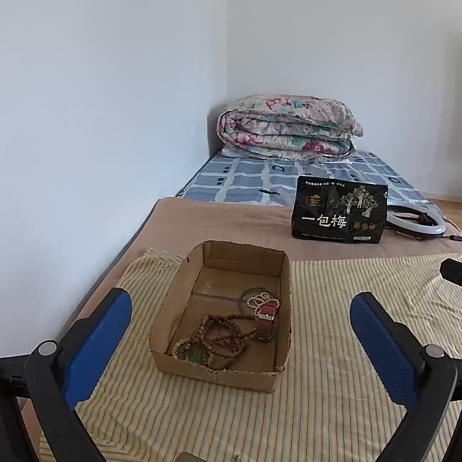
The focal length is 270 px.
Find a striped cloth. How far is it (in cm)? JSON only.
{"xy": [308, 439], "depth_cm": 23.2}
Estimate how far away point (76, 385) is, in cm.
6.2
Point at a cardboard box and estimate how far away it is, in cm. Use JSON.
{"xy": [211, 280], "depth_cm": 49.0}
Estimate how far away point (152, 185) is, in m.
0.736
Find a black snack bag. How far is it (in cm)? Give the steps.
Pixel: (330, 209)
Edge pixels: (336, 241), (343, 180)
Size in the image = √((343 - 336)² + (241 - 180)²) = 61 px
Real size ≈ 14.7 cm
Depth = focal length · real size / size in the image = 270 · 14.7 / 61 = 65.1 cm
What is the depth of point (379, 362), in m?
0.081
